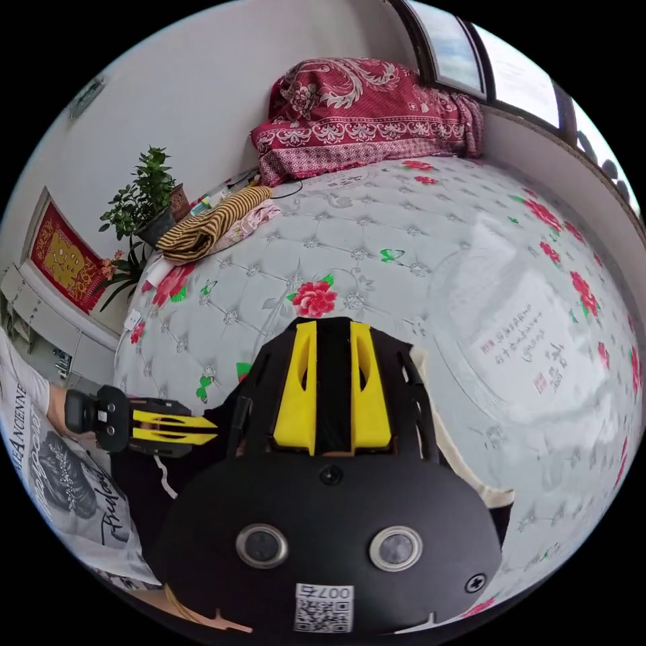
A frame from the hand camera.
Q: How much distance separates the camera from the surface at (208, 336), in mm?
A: 293 millimetres.
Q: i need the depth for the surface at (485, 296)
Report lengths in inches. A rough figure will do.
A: 9 inches.
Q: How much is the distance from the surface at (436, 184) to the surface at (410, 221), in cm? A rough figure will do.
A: 26 centimetres.
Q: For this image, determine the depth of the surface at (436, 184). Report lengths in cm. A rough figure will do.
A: 39 centimetres.
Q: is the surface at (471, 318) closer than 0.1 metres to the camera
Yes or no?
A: No.
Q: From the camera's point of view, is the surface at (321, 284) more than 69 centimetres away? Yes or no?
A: No.
